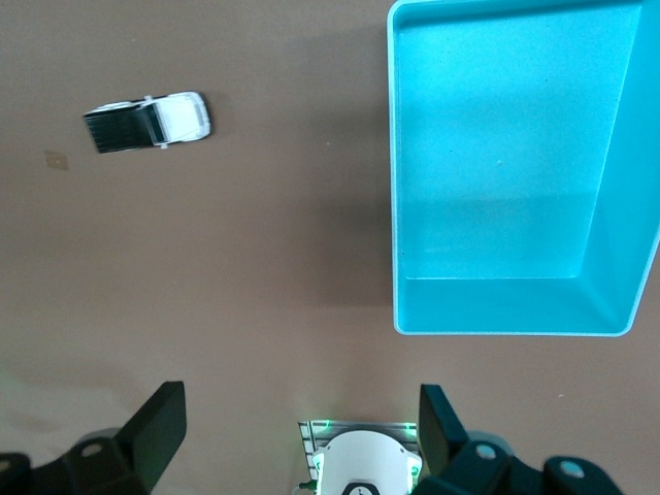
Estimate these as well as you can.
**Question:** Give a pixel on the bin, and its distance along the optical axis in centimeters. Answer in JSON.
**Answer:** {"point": [496, 309], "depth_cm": 45.4}

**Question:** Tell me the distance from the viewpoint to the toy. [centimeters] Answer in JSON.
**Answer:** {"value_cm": 43.5}

